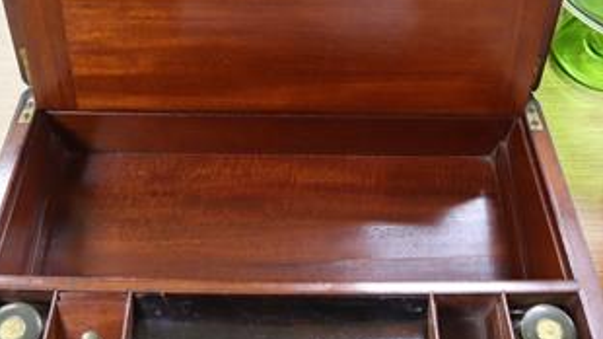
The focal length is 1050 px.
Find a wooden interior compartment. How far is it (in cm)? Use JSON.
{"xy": [279, 199], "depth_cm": 88.6}
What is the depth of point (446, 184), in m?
0.898
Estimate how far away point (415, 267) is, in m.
0.850
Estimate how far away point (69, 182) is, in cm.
88.6
